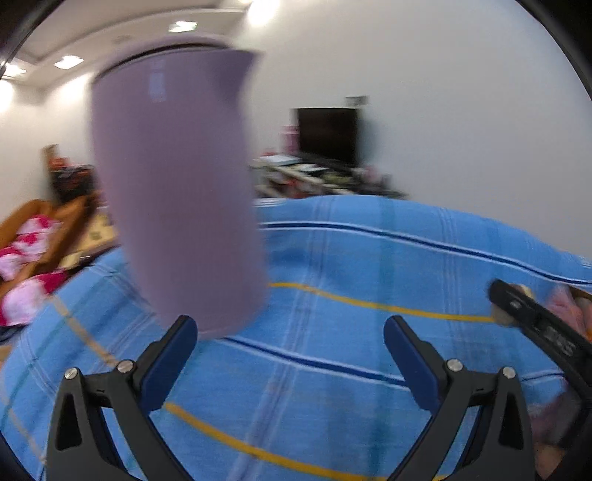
- At which pixel can you see the cloth, and how far away, in centimeters? If it isn't there, say 'n/a'.
- [333, 389], 14cm
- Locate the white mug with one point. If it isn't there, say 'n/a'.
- n/a
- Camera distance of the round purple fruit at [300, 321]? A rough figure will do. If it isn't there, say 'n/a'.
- n/a
- Find a lilac kettle. Give the pixel, then the depth in centimeters. If it isn't there, say 'n/a'.
- [178, 192], 12cm
